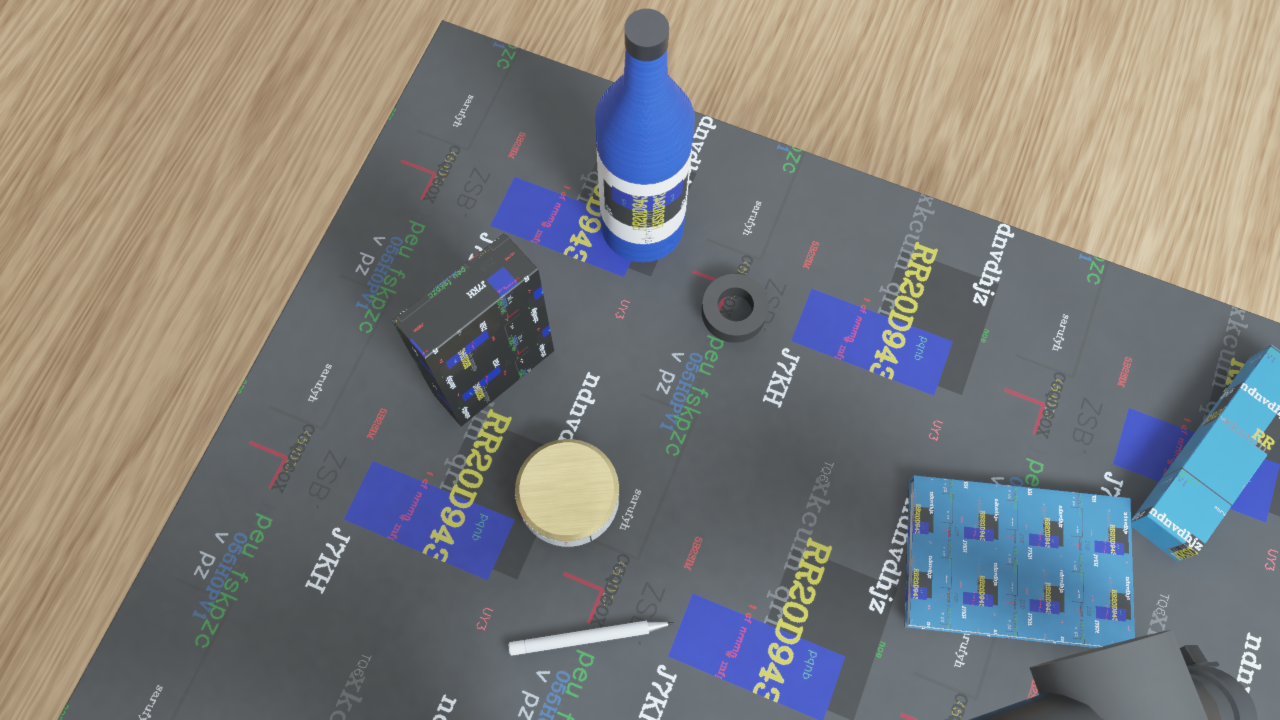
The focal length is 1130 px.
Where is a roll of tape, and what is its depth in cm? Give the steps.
Position in the image: (744, 291)
Edges: (726, 341), (742, 275)
Span in the image = sqrt((742 - 726)^2 + (341 - 275)^2) = 68 px
Real span ≈ 6.2 cm
Distance = focal length * real span / span in the image = 1130 * 6.2 / 68 = 103.0 cm
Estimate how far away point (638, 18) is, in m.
0.76
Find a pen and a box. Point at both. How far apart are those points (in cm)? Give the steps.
Pen: pixel (585, 637), depth ≈ 91.0 cm
Box: pixel (479, 329), depth ≈ 83.4 cm
Offset in the image plane ≈ 25.6 cm
Depth offset = 91.0 - 83.4 = 7.6 cm
Distance = sqrt(offset in the image plane^2 + depth offset^2) = sqrt(25.6^2 + 7.6^2) = 26.7 cm
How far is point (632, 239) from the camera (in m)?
0.98
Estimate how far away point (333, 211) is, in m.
1.88
